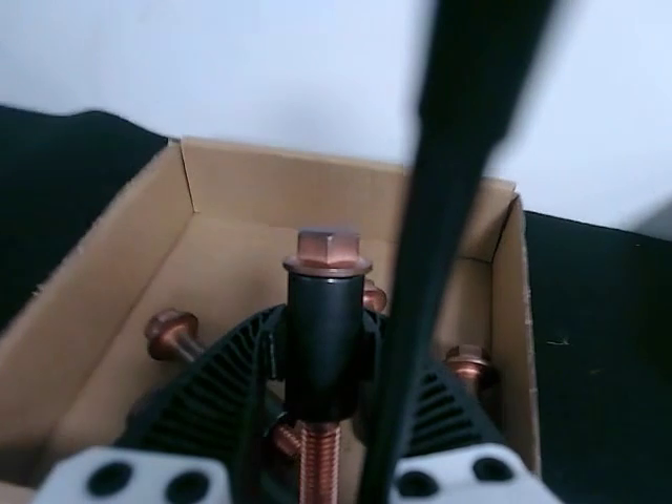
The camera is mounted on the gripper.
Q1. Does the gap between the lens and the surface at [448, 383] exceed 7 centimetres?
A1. Yep

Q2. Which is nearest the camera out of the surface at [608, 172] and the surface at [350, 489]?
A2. Pretty sure it's the surface at [350, 489].

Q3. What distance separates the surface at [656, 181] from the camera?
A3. Somewhere near 22.7 centimetres.

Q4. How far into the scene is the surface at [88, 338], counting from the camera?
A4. Approximately 17.3 centimetres.

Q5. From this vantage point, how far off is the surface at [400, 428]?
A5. Its depth is about 8.4 centimetres.

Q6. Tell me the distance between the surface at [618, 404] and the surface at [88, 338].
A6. I get 19.8 centimetres.

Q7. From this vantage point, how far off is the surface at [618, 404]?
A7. Looks like 17.9 centimetres.

